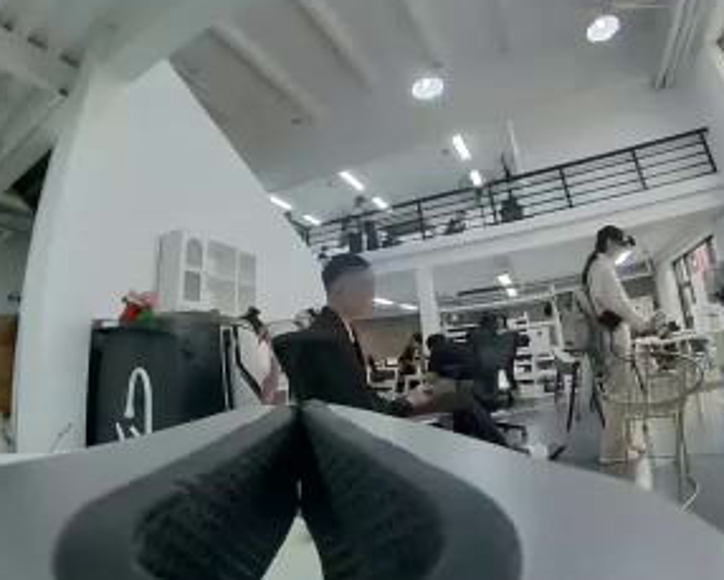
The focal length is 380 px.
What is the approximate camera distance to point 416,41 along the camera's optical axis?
598.8cm

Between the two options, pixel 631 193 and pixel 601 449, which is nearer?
pixel 601 449

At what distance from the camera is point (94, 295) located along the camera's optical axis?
1.551m

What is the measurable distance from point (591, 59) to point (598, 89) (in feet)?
1.861

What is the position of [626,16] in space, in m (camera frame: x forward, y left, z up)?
(4.924, -4.686, 4.278)

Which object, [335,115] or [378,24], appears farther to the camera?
[335,115]

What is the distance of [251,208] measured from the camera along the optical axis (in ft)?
13.251

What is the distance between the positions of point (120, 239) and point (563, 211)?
6394mm

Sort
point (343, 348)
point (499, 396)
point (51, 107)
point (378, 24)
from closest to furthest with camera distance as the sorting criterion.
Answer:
point (343, 348)
point (51, 107)
point (499, 396)
point (378, 24)

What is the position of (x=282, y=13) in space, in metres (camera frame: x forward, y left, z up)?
(5.094, 1.184, 4.441)

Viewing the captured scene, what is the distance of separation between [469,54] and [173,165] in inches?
231.88

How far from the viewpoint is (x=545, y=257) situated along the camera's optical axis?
21.681 ft

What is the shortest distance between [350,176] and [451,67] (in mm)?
3007

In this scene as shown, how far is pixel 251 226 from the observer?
4009mm

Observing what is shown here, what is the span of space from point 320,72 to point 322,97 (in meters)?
0.716

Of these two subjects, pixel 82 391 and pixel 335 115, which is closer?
pixel 82 391

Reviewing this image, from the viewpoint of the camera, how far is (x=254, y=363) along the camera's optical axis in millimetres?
1829

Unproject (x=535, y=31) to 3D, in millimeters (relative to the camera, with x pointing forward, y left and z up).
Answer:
(5577, -3200, 4302)

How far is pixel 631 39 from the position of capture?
5.170 m

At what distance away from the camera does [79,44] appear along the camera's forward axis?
1.599 meters

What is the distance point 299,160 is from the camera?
7.825m

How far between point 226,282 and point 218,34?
445.1 centimetres

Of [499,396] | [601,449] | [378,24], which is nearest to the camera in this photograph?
[601,449]
